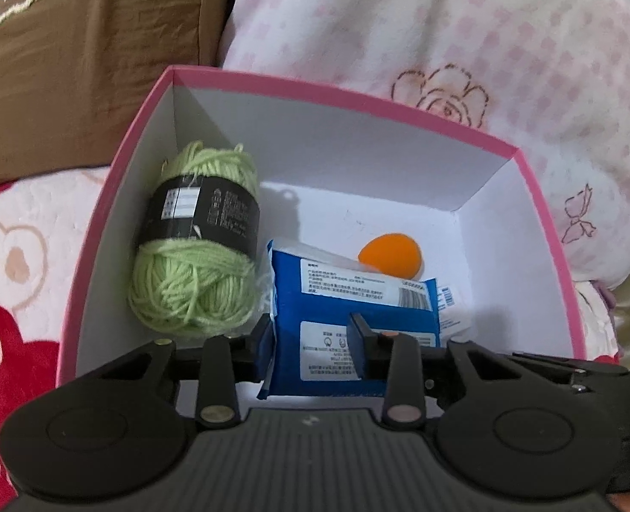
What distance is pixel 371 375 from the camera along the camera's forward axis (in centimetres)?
10.1

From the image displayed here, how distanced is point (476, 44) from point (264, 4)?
0.17 m

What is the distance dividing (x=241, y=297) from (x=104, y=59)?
20.1 cm

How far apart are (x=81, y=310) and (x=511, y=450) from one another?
5.69 inches

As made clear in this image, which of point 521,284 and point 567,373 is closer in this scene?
point 567,373

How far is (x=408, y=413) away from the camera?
0.198ft

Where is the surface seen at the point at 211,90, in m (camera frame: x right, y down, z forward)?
(-0.067, -0.108, 0.180)

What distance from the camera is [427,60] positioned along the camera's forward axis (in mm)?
210

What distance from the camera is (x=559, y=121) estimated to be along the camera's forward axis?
22.4 cm

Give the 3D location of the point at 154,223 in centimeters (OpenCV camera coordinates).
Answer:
(-8.8, -1.7, 15.9)

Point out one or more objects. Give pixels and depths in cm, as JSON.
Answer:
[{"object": "pink-and-white flowered blanket", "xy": [476, 47], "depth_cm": 19.6}, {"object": "brown pillow", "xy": [70, 68], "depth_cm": 15.4}, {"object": "pink box", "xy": [348, 98], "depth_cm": 19.2}, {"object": "blue packet", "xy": [348, 299], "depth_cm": 15.9}, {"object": "green yarn skein", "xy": [197, 256], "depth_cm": 15.2}]

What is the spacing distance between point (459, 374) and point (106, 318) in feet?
0.48

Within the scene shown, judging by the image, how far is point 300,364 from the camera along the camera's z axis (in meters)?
0.14

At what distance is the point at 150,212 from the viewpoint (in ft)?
0.54

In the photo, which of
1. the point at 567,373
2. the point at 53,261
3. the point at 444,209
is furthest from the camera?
the point at 444,209

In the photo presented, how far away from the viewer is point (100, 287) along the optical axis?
0.387 feet

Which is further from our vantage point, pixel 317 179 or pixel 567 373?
pixel 317 179

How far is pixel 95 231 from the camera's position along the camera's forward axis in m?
0.11
